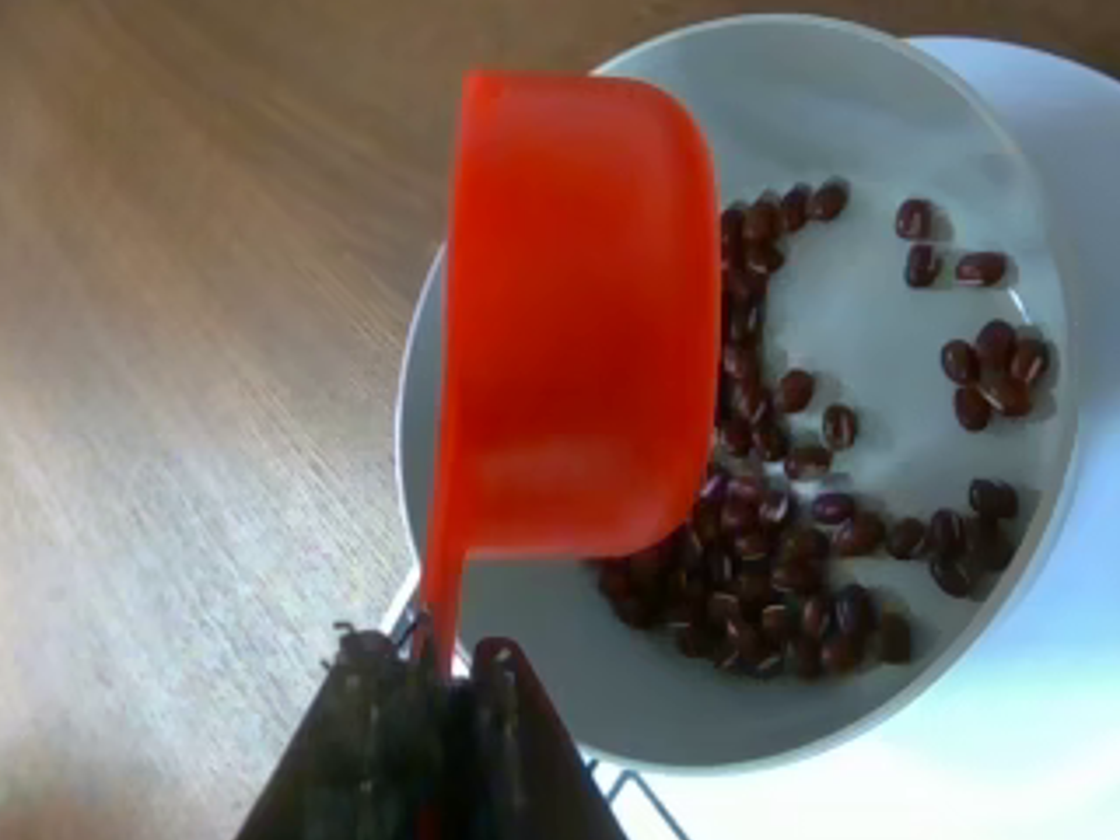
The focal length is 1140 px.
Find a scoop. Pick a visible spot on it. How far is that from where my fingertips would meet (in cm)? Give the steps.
Where the fingertips would meet: pixel (449, 695), depth ≈ 9.5 cm
Scoop: pixel (582, 239), depth ≈ 10.9 cm
Forward = object depth - fingertip depth = 10.9 - 9.5 = 1.4 cm
Right of the fingertips ≈ 1.3 cm
Down from the fingertips ≈ -3.8 cm
Straight-line distance = √(forward² + right² + down²) = √(1.4² + 1.3² + (-3.8)²) = 4.3 cm
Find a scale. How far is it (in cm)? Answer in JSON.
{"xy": [1016, 792], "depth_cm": 17.5}
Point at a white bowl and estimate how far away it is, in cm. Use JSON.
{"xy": [817, 103], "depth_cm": 19.5}
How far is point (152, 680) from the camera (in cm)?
38.9
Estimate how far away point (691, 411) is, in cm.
10.9
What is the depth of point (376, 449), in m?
0.345
